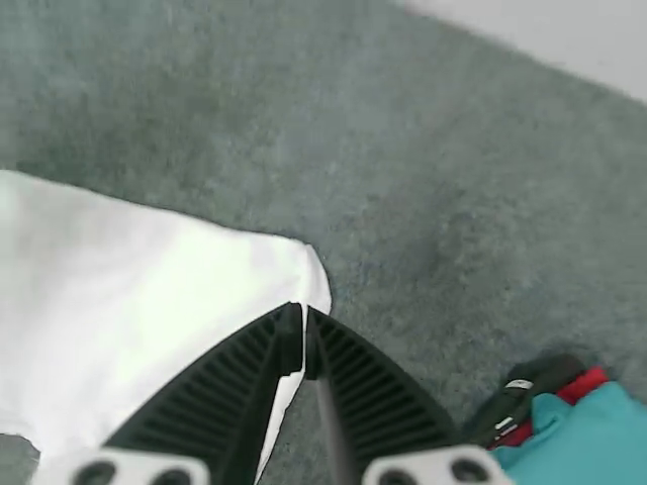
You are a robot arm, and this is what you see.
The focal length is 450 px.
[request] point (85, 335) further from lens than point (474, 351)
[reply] no
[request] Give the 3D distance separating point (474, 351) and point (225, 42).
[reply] 29.8 cm
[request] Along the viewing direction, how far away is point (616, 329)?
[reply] 38.5 cm
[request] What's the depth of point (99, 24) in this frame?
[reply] 31.9 cm
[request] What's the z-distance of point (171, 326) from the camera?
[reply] 29.6 cm
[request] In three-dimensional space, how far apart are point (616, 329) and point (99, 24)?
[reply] 46.6 cm
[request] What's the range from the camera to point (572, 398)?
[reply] 31.1 cm
